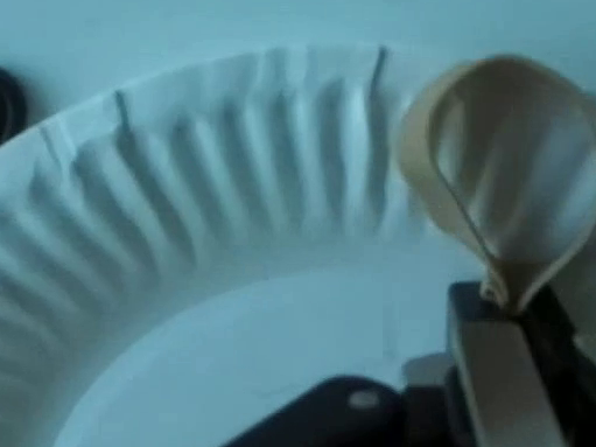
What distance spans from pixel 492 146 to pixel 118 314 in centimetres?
7.9

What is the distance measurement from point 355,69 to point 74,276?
65 mm

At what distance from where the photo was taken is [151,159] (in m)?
0.15

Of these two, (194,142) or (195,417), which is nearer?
(194,142)

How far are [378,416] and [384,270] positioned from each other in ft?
0.18

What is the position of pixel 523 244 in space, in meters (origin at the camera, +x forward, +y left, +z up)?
(0.149, -0.040, -0.004)

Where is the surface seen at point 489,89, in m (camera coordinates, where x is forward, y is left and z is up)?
(0.145, -0.033, 0.023)

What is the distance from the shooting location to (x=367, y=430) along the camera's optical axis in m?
0.11

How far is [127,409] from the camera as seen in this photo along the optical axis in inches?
7.03

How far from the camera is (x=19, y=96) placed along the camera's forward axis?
0.554 ft

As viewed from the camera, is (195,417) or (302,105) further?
(195,417)

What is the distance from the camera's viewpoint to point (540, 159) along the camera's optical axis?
14.7cm

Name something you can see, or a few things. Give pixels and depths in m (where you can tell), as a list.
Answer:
- tan rubber band (418,141)
- paper plate (205,158): 0.153 m

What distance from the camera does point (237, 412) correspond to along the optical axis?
0.581 feet

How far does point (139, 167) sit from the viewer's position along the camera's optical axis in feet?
0.50

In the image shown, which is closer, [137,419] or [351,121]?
[351,121]

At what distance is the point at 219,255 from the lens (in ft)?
0.54
